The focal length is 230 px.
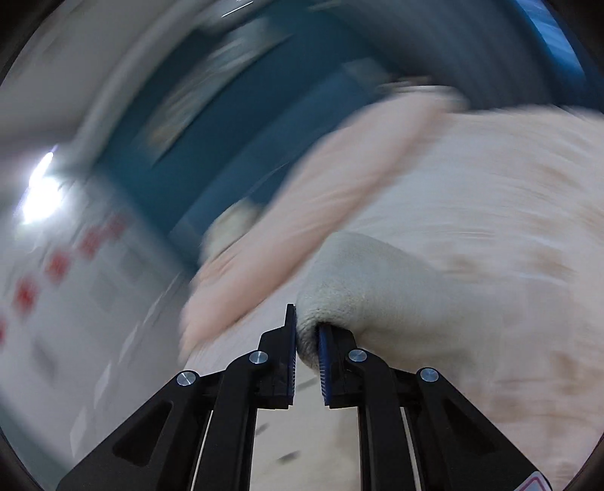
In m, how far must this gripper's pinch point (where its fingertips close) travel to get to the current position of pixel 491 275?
0.301

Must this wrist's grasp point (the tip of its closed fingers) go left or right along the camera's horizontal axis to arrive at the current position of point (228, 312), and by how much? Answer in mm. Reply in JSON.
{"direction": "left", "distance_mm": 302}

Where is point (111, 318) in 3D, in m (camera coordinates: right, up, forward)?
(-1.361, -0.445, 1.210)

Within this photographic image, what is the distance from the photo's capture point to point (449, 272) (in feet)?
1.092

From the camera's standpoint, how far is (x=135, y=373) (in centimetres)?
110.5

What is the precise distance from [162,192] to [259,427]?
1994 millimetres

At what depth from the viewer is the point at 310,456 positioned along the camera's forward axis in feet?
0.832

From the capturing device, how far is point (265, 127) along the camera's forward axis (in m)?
1.536

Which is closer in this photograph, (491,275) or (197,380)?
(197,380)

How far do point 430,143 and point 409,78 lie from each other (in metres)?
1.192

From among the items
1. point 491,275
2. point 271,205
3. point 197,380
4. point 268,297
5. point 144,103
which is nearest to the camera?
point 197,380

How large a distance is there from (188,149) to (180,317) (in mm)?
1414

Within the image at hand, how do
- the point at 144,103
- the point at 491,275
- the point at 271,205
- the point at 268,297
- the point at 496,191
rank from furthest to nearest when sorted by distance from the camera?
1. the point at 144,103
2. the point at 271,205
3. the point at 268,297
4. the point at 496,191
5. the point at 491,275

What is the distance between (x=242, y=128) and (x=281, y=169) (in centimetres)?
46.9

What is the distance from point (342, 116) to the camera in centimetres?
146.3

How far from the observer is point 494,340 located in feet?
0.651

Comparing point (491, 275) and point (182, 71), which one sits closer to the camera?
point (491, 275)

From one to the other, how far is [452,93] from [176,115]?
6.899ft

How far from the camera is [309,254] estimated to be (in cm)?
85.5

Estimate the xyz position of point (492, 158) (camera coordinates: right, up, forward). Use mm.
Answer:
(463, 239, 398)

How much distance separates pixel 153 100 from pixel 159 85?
0.468 ft

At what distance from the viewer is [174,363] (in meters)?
1.430

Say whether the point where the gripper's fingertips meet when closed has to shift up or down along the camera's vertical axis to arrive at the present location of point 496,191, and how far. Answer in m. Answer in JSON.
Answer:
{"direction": "up", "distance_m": 0.166}

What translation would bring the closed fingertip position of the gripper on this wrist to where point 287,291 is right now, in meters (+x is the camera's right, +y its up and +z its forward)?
(-0.056, -0.080, 0.643)

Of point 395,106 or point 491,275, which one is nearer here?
point 491,275

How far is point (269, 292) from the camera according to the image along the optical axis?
2.868 ft

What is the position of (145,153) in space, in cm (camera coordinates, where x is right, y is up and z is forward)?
(-140.7, 91.1, 159.6)
